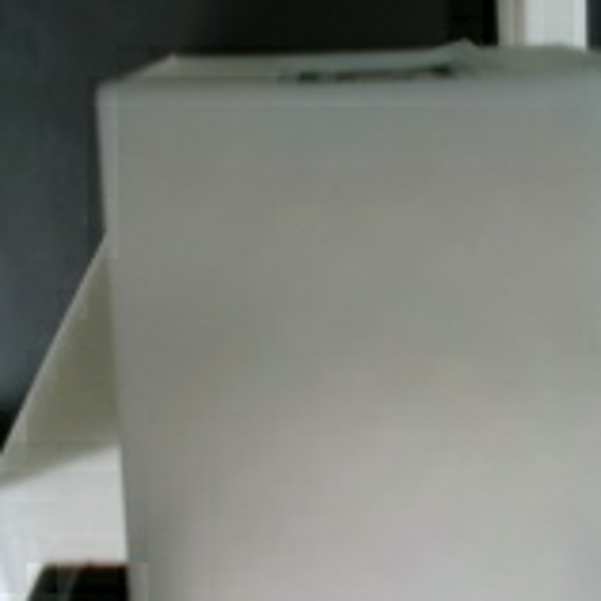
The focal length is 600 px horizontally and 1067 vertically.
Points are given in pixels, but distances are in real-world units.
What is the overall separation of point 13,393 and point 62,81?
76 millimetres

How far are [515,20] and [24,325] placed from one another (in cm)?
19.6

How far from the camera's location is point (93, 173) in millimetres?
232

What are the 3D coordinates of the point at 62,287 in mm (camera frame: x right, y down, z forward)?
(-92, -3, 240)

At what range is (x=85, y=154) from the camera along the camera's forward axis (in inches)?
9.07

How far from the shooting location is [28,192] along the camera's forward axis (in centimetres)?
23.3

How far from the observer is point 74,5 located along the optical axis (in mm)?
219

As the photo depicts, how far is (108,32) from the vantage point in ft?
0.724

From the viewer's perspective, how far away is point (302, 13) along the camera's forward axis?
219 millimetres

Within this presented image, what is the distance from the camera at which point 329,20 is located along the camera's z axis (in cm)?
22.0

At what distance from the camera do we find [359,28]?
8.67 inches

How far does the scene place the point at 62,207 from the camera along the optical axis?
9.21 inches

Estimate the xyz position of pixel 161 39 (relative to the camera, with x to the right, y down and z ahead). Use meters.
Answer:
(-0.050, -0.053, 0.221)

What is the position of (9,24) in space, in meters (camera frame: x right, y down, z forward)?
(-0.103, -0.055, 0.220)
